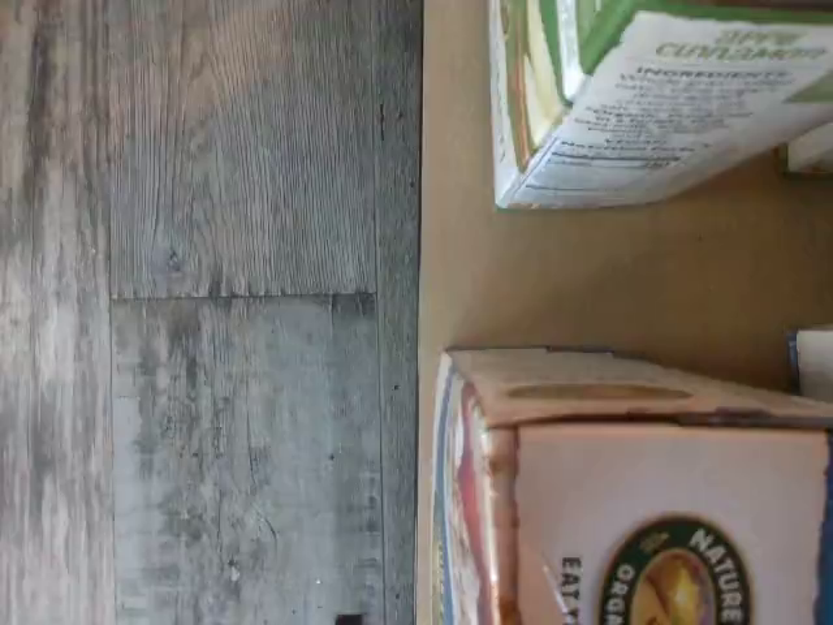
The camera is 30.8 cm above the table.
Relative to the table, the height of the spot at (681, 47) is 18.8 cm.
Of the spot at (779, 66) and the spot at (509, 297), the spot at (509, 297) is lower.
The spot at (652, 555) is 19.9 cm above the table.
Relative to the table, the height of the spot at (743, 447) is 20.0 cm.
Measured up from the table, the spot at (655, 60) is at 18.1 cm.
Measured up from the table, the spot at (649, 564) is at 19.9 cm.
